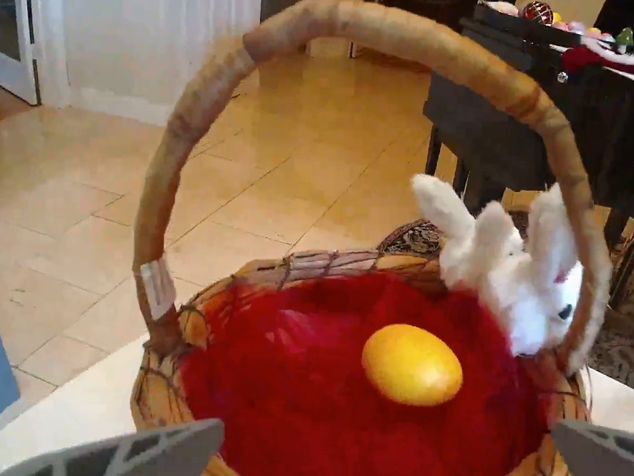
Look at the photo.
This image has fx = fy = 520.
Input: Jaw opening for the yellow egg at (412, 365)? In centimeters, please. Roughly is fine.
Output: About 5 cm, judging by the image.
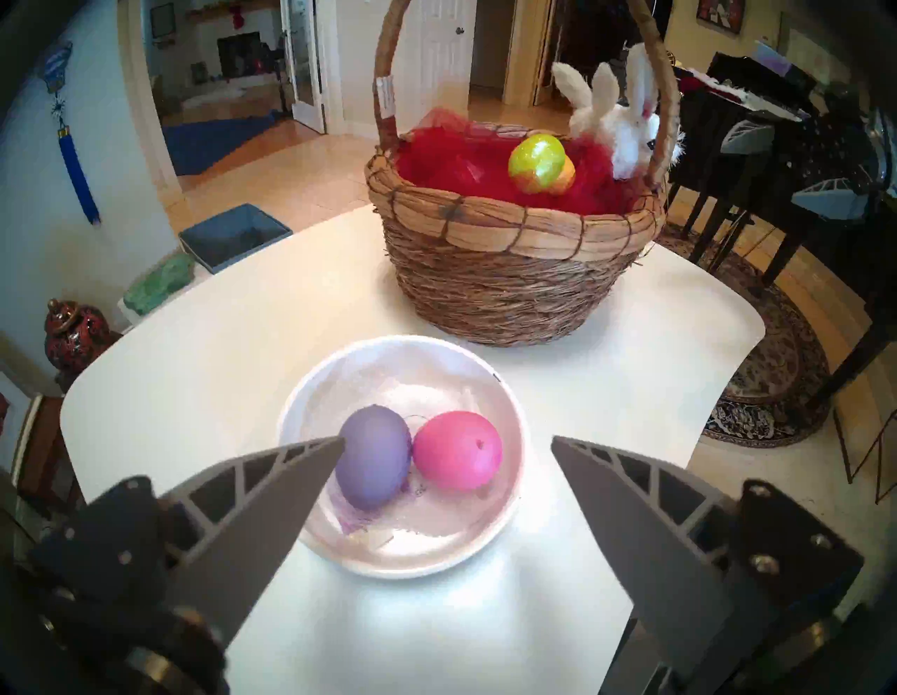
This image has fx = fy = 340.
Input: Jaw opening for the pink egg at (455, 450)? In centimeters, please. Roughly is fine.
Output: About 5 cm, judging by the image.
